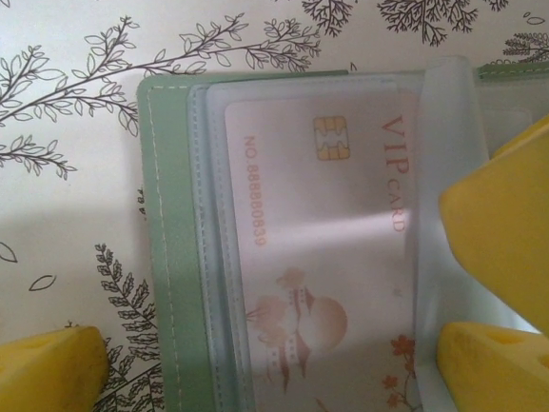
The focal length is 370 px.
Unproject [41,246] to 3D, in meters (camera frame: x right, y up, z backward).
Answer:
(-0.061, -0.011, -0.096)

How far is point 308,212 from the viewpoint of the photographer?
9.3cm

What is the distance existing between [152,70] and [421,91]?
0.248 feet

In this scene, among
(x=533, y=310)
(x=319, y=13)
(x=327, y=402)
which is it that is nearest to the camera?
(x=533, y=310)

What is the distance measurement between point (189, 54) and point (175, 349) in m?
0.080

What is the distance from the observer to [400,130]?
9.8 cm

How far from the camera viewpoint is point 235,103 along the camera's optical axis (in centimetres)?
9.5

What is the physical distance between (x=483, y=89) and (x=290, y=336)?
0.304 feet

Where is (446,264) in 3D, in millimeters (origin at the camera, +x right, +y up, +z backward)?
(44, -15, -94)

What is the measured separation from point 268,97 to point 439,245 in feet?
0.190

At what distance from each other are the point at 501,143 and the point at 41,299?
135 millimetres

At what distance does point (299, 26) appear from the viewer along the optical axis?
4.36 inches

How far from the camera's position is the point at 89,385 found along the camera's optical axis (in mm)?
87

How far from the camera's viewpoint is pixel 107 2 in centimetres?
10.6

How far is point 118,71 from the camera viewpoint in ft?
0.340

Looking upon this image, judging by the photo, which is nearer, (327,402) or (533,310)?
(533,310)

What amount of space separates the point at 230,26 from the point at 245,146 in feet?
0.136

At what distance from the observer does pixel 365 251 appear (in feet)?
0.309

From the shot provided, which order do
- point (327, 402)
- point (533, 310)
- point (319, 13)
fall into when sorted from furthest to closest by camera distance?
point (319, 13)
point (327, 402)
point (533, 310)

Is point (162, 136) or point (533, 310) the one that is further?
point (162, 136)

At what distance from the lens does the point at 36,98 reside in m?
0.100

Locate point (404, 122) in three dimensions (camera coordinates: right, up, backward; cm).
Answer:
(3.5, 2.3, -9.9)

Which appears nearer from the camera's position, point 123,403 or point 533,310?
point 533,310
